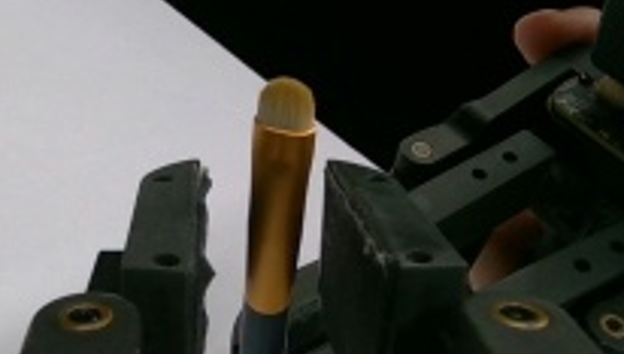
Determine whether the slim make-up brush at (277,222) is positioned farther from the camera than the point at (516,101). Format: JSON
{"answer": false}
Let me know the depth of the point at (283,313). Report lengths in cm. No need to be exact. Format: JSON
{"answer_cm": 11}
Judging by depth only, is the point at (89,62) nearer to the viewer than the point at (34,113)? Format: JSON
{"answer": false}
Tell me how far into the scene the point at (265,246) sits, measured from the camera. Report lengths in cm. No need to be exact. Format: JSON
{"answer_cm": 9}
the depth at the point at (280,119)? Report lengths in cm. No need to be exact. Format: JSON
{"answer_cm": 8}
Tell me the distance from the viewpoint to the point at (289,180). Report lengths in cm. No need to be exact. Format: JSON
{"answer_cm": 9}
